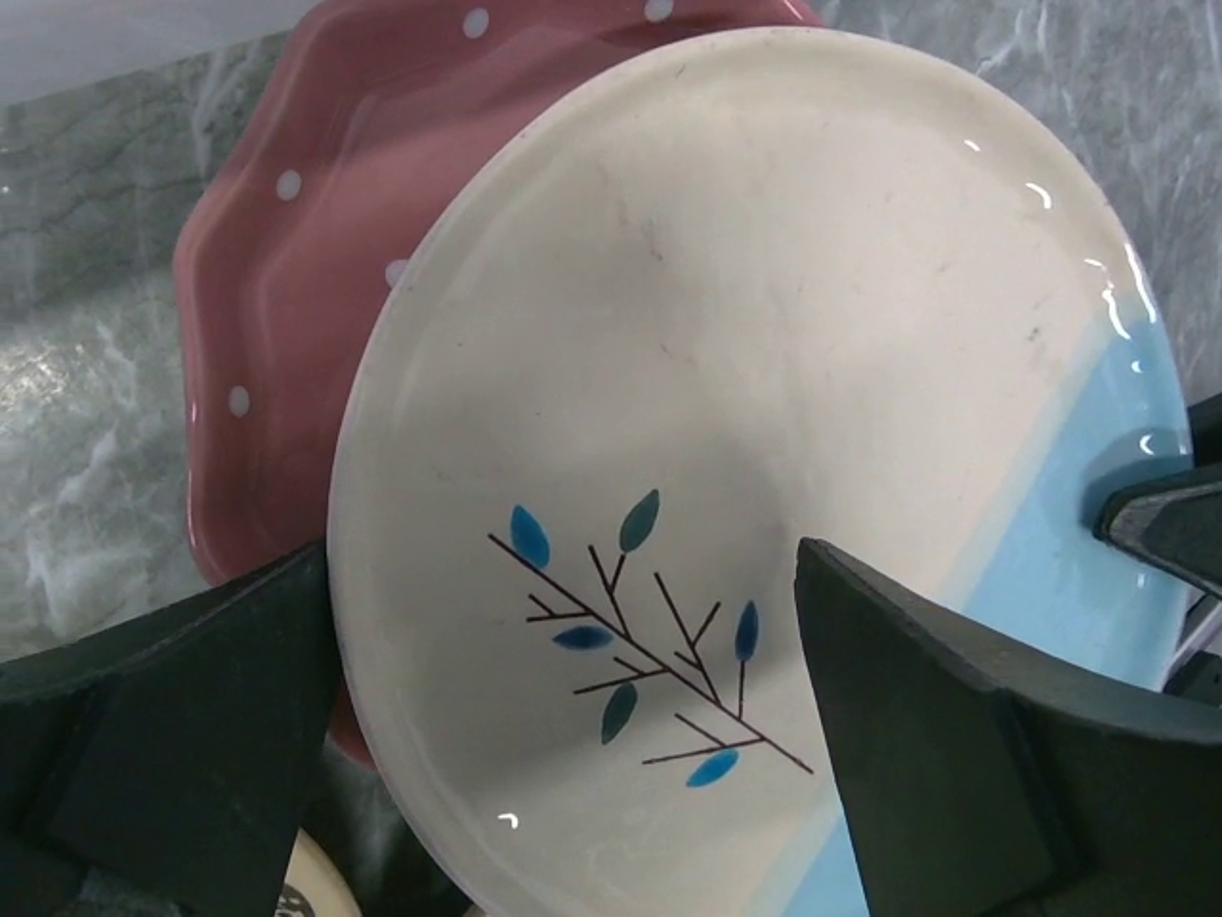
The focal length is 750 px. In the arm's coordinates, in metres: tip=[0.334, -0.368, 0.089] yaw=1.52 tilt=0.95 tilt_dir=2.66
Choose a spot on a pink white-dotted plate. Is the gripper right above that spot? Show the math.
Pink white-dotted plate: at (392, 96)
Going straight down, the gripper lands at: (578, 552)
Offset right in the image ~ -0.031 m
Offset up in the image ~ 0.091 m
Image right, in the arm's axes = (cos(yaw), sin(yaw)) = (cos(1.52), sin(1.52)) = (0.051, 0.999)
Image up, in the arm's axes = (-sin(yaw), cos(yaw)) = (-0.999, 0.051)
Move = offset right * image right + offset up * image up = -0.031 * (0.051, 0.999) + 0.091 * (-0.999, 0.051) = (-0.092, -0.026) m
New position = tip + move = (0.334, -0.368) + (-0.092, -0.026) = (0.242, -0.394) m
Distance to move = sqrt((-0.092)**2 + (-0.026)**2) = 0.096 m
Lined up (within 0.02 m)? 0.096 >= 0.02, so no
